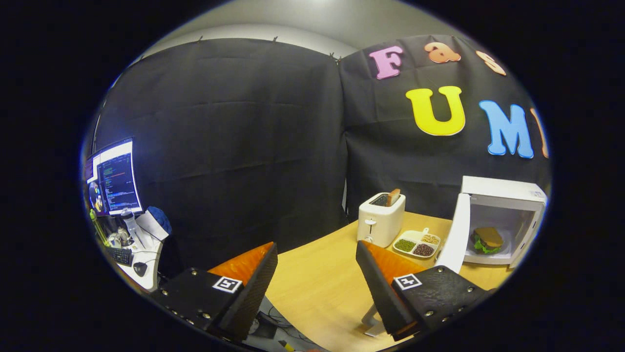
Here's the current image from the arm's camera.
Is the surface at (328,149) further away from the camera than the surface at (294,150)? yes
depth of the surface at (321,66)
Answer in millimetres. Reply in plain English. Close to 836 millimeters.
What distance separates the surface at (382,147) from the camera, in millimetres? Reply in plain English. 864 millimeters or so.
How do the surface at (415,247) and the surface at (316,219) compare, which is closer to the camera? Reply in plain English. I'd say the surface at (415,247).
